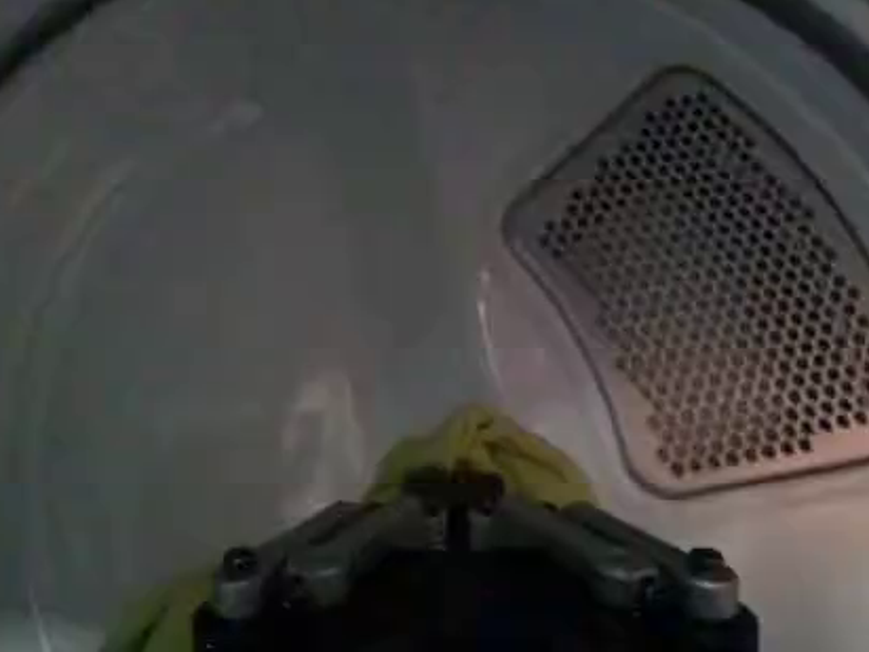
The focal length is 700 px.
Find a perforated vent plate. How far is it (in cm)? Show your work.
Position in the image: (716, 290)
Edges: (615, 112), (808, 471)
Apparent size = √((808 - 615)² + (471 - 112)²) = 408 px
True size ≈ 22.0 cm
Depth = focal length × true size / apparent size = 700 × 22.0 / 408 = 37.7 cm
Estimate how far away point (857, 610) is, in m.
0.341
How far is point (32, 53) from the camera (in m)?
0.380
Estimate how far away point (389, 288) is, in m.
0.393
